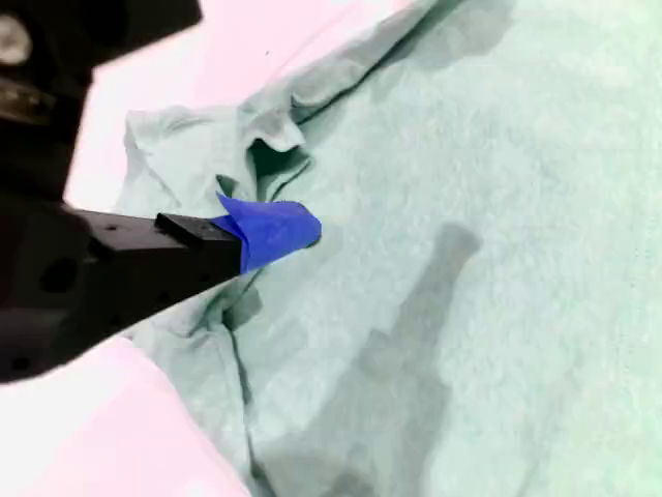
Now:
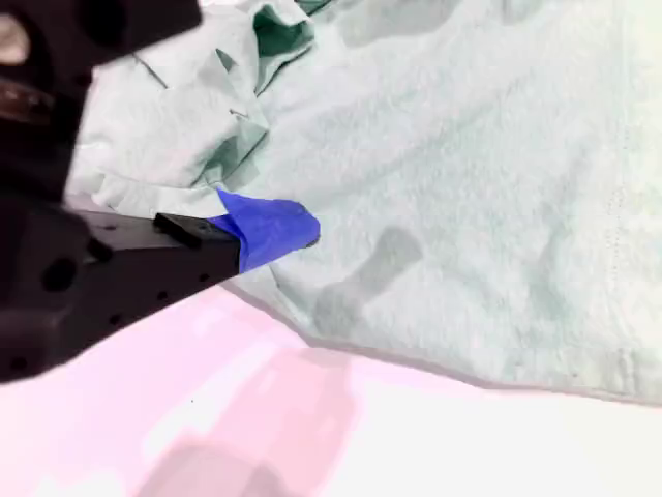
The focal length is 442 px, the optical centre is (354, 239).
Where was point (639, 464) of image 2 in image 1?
out of view
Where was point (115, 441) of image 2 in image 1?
out of view
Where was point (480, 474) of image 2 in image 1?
out of view
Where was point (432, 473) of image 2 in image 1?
out of view
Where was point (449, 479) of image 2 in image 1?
out of view
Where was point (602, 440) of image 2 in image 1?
out of view
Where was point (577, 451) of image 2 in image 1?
out of view
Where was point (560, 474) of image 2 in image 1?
out of view
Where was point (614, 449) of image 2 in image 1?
out of view
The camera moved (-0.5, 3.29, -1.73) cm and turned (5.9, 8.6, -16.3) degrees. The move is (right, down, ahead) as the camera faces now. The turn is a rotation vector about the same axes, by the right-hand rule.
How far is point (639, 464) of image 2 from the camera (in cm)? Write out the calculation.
Match in image 1: out of view, so can't triangulate
Depth ≈ 10.7 cm
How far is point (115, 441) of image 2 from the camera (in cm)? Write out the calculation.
Match in image 1: out of view, so can't triangulate
Depth ≈ 15.1 cm
